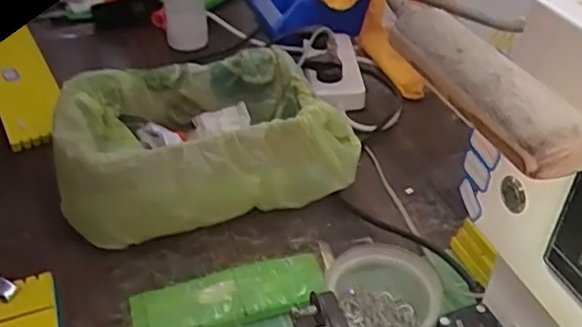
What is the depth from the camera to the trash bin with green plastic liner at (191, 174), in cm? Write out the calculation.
Edge pixels: (56, 178), (357, 137)
Physical size across the line of sight ≈ 34.1 cm
Size in pixels = sqrt((357 - 56)^2 + (178 - 137)^2) = 304 px
Focal length ≈ 620 px
Depth = focal length * physical size / size in pixels = 620 * 34.1 / 304 = 69.5 cm
